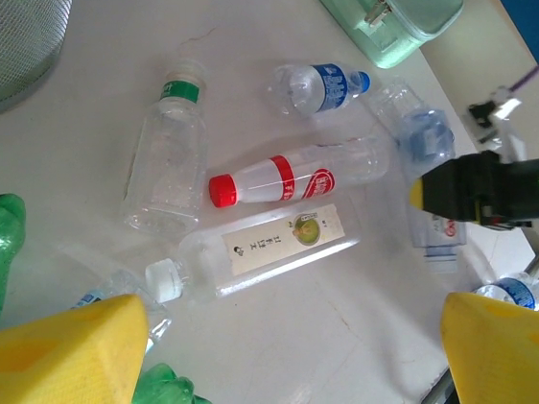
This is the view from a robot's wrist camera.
- If the green-banded bottle at <167, 169> is the target, which direction of camera turn would worsen the aim, right or left?
- Right
- To push the green-banded bottle at <167, 169> toward the gripper, which side of it should your hand go on, right or left, as seen from the camera?
- Left
- Cropping slivers off the image's upper edge, which object is lost sooner, the cream-labelled bottle at <269, 244> or the green-banded bottle at <167, 169>?
- The green-banded bottle
